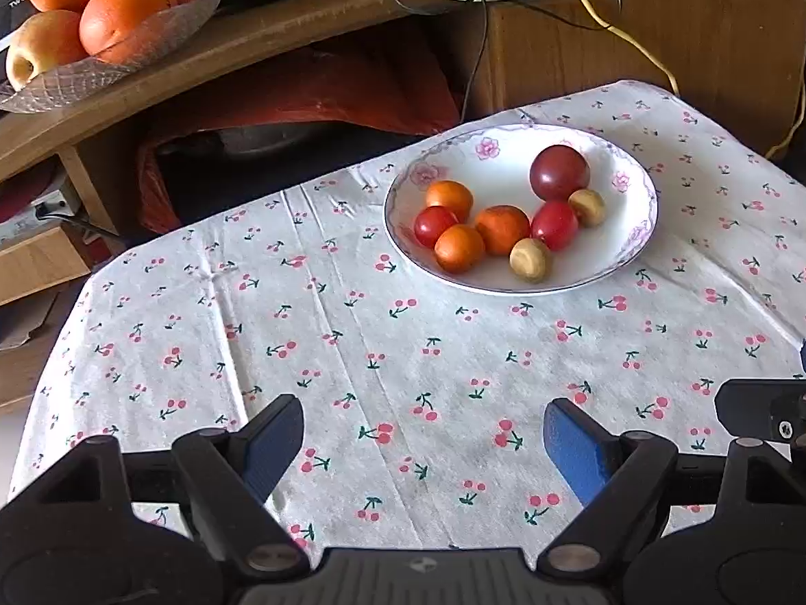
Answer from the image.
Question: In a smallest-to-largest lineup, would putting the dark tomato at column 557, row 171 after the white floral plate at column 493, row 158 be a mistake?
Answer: yes

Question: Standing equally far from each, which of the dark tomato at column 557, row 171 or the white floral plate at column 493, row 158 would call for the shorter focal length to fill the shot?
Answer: the white floral plate

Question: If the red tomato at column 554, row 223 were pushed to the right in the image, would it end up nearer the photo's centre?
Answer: no

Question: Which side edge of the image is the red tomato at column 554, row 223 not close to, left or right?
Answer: left

